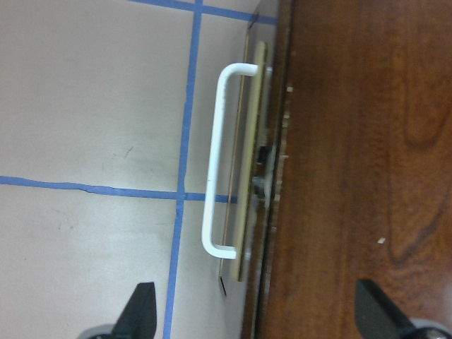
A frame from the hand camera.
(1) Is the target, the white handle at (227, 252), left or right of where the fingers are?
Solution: Left
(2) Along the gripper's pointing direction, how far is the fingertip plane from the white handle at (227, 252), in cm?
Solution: About 14.1 centimeters
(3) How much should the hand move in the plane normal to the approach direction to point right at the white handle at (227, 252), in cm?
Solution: Left by 1.4 centimeters / down by 3.5 centimeters
